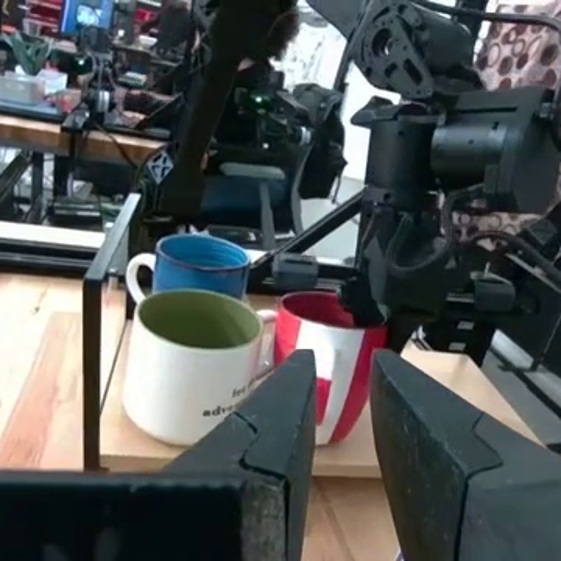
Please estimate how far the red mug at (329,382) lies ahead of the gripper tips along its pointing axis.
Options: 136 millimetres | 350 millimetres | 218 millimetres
218 millimetres
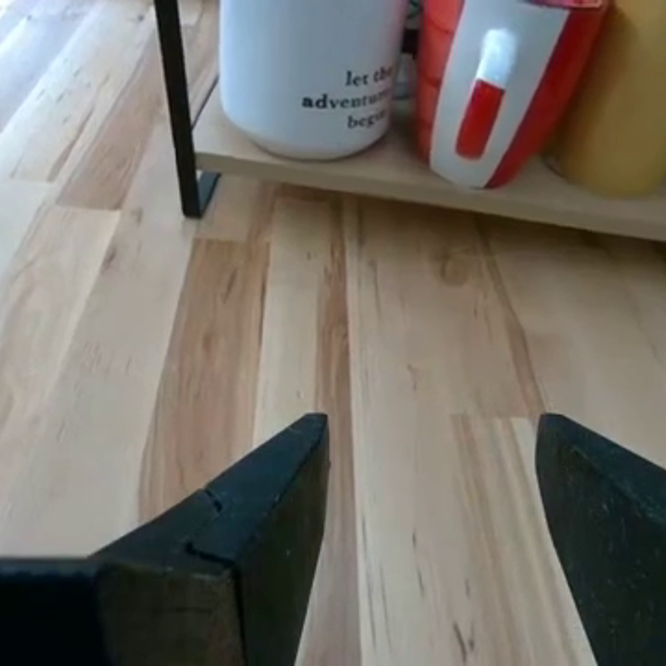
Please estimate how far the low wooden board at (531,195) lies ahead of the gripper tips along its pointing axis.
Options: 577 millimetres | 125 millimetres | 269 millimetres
269 millimetres
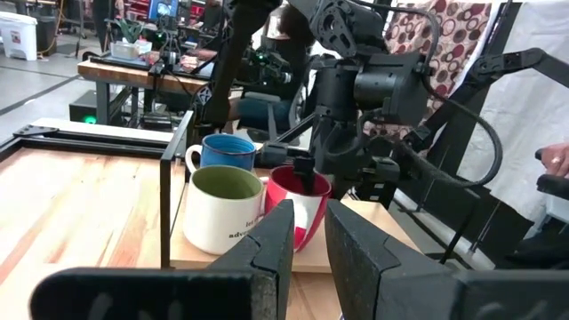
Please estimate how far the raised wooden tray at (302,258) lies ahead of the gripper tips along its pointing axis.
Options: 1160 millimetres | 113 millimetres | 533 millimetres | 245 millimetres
245 millimetres
